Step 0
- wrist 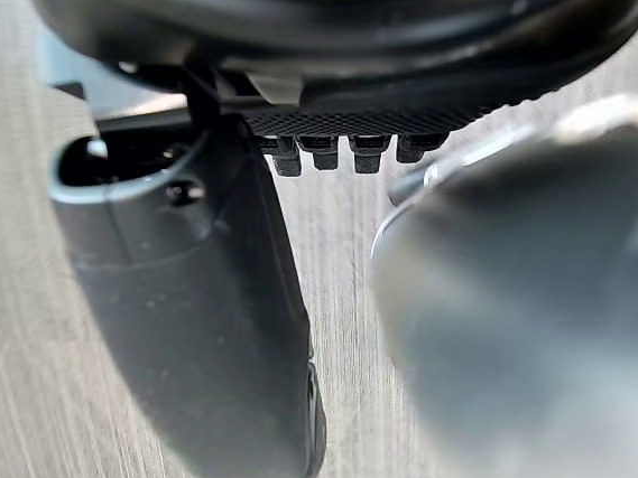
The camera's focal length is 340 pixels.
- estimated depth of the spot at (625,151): 13 centimeters
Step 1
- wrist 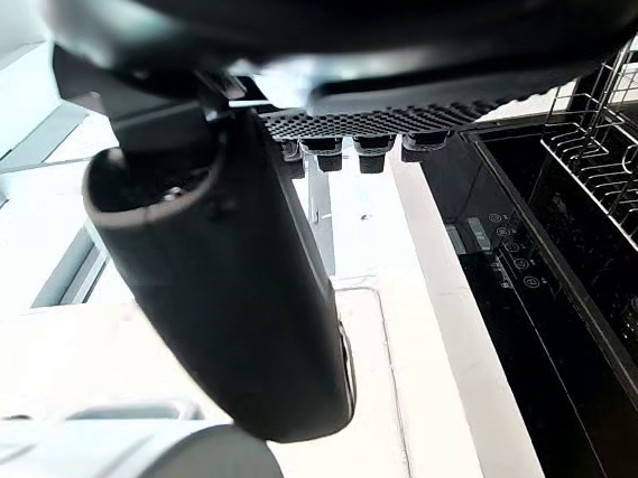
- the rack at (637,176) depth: 45 centimeters
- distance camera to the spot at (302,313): 7 centimeters
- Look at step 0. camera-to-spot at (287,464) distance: 7 centimeters
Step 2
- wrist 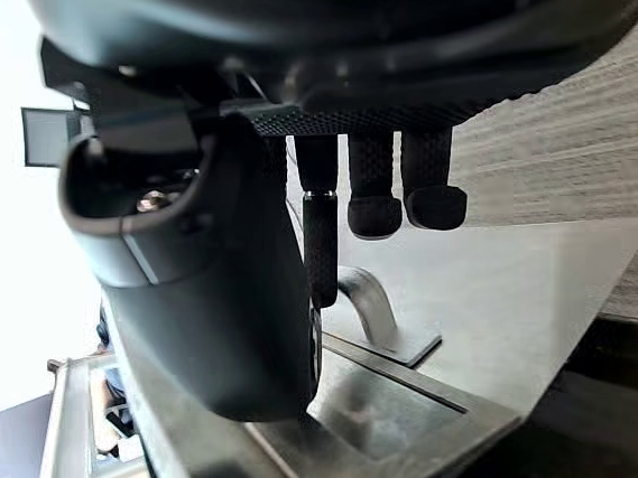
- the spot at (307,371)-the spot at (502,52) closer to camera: the spot at (502,52)
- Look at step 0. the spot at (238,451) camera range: 7 centimeters
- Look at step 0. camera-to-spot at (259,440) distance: 7 centimeters
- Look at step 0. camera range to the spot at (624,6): 4 centimeters
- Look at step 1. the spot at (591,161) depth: 49 centimeters
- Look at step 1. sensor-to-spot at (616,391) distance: 28 centimeters
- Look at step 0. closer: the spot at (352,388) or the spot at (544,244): the spot at (544,244)
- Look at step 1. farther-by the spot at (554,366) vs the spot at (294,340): 23 centimeters
